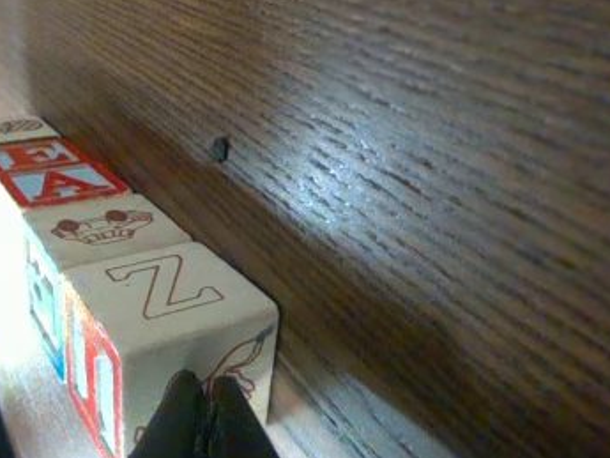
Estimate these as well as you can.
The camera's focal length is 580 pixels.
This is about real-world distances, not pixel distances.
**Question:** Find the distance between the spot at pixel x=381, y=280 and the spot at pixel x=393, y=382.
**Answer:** 1.5 cm

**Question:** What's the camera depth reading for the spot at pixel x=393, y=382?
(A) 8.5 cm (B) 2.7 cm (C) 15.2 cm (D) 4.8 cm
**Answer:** A

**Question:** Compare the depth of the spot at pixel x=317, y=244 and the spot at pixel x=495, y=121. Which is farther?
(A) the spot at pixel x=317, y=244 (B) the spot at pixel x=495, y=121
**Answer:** A

